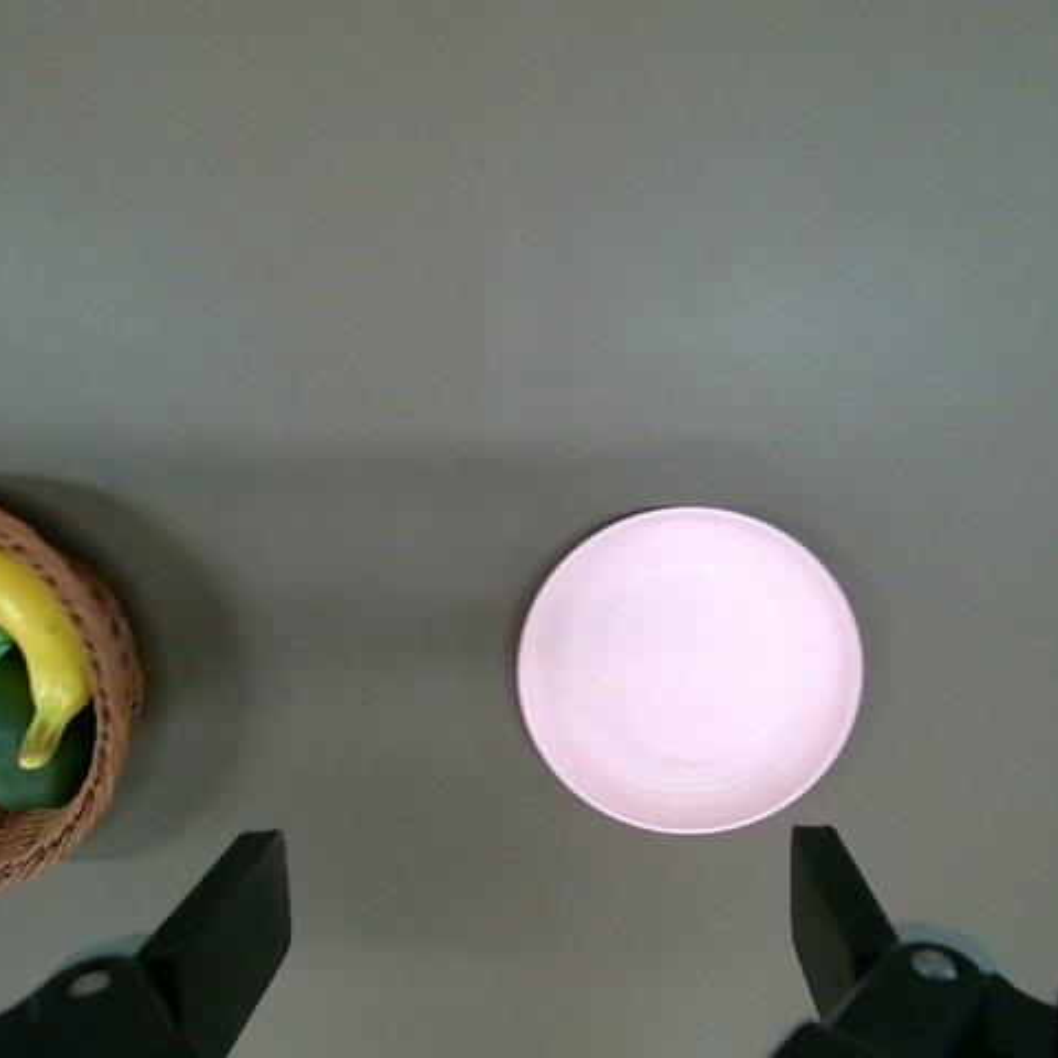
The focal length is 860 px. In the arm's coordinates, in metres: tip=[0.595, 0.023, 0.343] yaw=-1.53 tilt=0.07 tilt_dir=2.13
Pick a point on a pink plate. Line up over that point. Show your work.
Pink plate: at (691, 671)
Going straight down, the gripper lands at: (608, 547)
Gap right in the picture ≈ 0.049 m
Gap up in the picture ≈ -0.077 m
Picture right, in the arm's axes = (cos(yaw), sin(yaw)) = (cos(-1.53), sin(-1.53)) = (0.041, -0.999)
Picture up, in the arm's axes = (-sin(yaw), cos(yaw)) = (0.999, 0.041)
Move = gap right × picture right + gap up × picture up = 0.049 × (0.041, -0.999) + (-0.077) × (0.999, 0.041) = (-0.075, -0.052) m
Goal = tip + move = (0.595, 0.023) + (-0.075, -0.052) = (0.520, -0.029) m
Length of the move = √((-0.075)² + (-0.052)²) = 0.091 m
Lined up before the move (within 0.02 m)? 0.091 ≥ 0.02, so no
